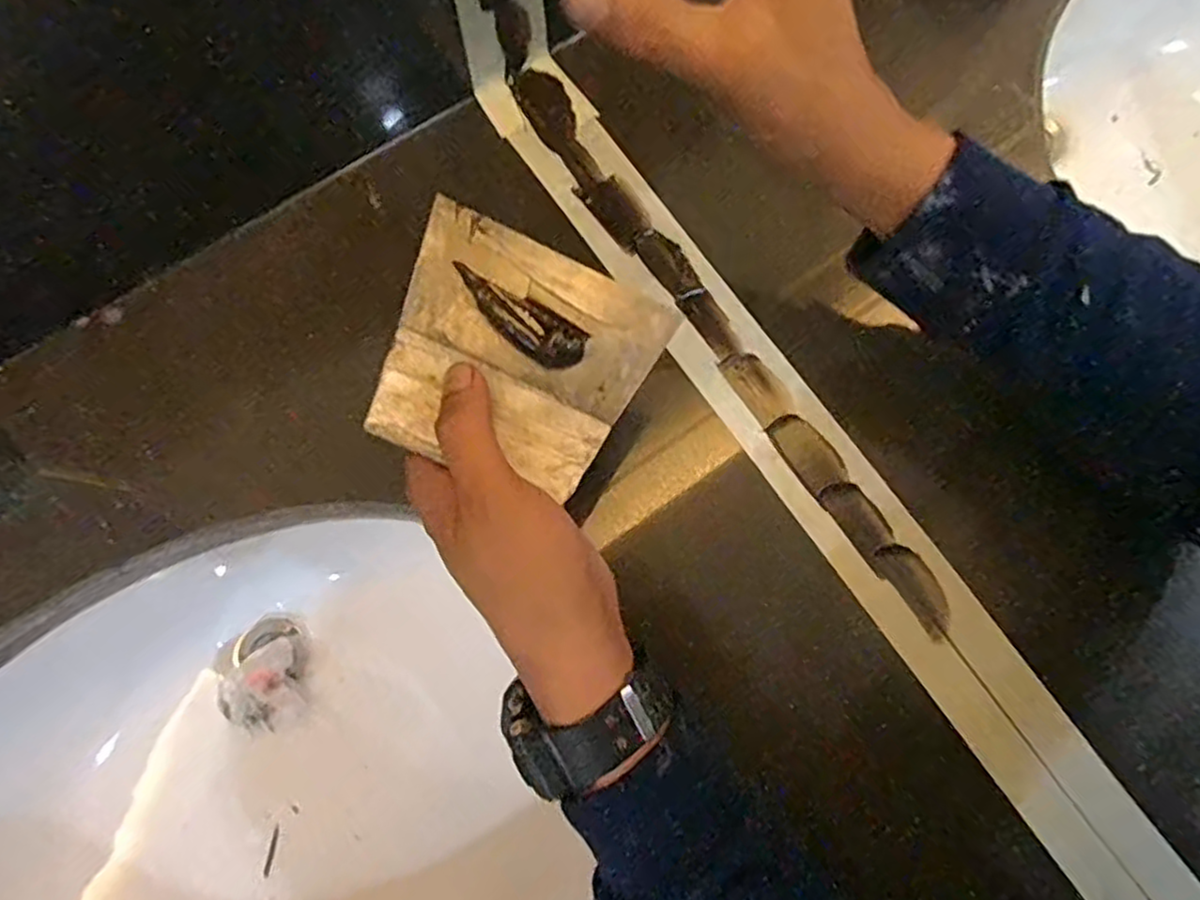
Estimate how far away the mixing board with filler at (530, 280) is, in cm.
28.5
